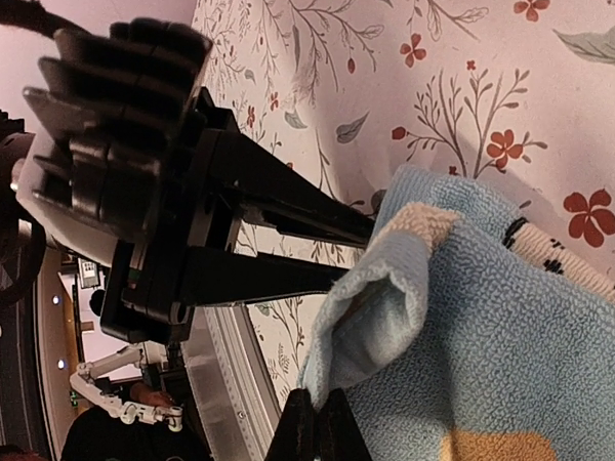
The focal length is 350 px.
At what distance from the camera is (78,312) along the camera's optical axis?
2928 mm

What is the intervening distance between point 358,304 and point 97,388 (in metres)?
1.043

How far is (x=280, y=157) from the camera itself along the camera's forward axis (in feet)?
0.775

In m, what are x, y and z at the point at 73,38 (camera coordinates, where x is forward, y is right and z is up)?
(0.037, -0.034, 0.027)

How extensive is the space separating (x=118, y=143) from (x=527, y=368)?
0.096 meters

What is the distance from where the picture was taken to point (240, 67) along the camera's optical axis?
29.6 cm

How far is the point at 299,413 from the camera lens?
0.078 meters

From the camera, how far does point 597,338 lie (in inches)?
2.43

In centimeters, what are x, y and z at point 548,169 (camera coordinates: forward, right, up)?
(8.5, 7.1, 1.8)

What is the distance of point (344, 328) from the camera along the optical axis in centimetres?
9.1

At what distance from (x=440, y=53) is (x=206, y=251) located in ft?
0.366

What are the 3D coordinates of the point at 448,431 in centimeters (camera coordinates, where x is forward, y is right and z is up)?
(8.4, 4.0, -5.8)

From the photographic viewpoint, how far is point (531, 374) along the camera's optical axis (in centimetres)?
7.0

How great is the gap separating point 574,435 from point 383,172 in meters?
0.124

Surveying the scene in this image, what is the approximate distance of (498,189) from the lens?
10.2 cm

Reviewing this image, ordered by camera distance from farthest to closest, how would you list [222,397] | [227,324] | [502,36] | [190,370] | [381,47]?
[190,370] > [222,397] > [227,324] > [381,47] > [502,36]

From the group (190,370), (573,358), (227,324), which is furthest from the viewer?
(190,370)

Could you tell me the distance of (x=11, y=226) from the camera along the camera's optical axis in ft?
0.352

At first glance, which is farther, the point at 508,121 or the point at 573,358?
the point at 508,121

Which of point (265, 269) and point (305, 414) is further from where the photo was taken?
point (265, 269)

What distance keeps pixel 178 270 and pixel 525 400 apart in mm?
110

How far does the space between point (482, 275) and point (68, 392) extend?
16.348 ft
